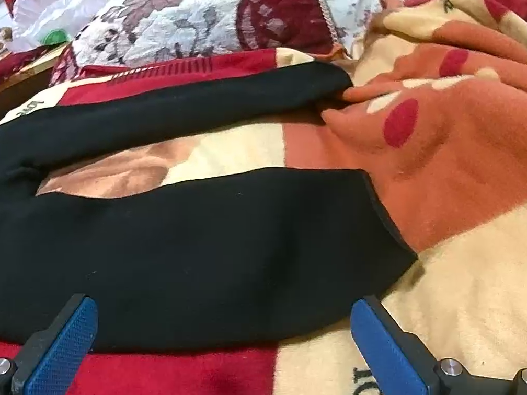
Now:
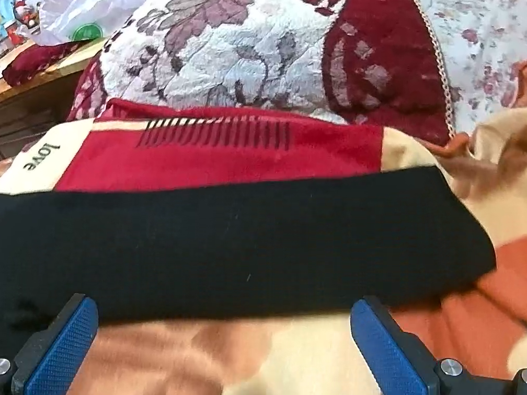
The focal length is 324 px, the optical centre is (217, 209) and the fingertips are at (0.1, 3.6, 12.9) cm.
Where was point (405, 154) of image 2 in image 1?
[292, 59]
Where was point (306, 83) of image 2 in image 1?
[225, 37]
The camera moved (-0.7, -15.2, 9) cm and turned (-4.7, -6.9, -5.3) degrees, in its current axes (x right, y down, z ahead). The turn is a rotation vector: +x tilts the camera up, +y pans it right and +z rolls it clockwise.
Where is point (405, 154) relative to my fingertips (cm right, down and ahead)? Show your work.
In image 1: (292, 59)
Lens distortion: too large to triangulate
Estimated depth ~ 23.4 cm
Right of the camera ~ 15.6 cm
Down from the camera ~ -4.5 cm
Offset = (right, down, depth) - fingertips = (15.6, -4.5, 23.4) - (0.1, 3.6, 12.9) = (15.5, -8.1, 10.5) cm
Between the fingers? no
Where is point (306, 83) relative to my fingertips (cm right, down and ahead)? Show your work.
In image 1: (225, 37)
Lens distortion: too large to triangulate
Estimated depth ~ 31.5 cm
Right of the camera ~ 9.4 cm
Down from the camera ~ -13.4 cm
Offset = (right, down, depth) - fingertips = (9.4, -13.4, 31.5) - (0.1, 3.6, 12.9) = (9.3, -17.0, 18.6) cm
Between the fingers? no
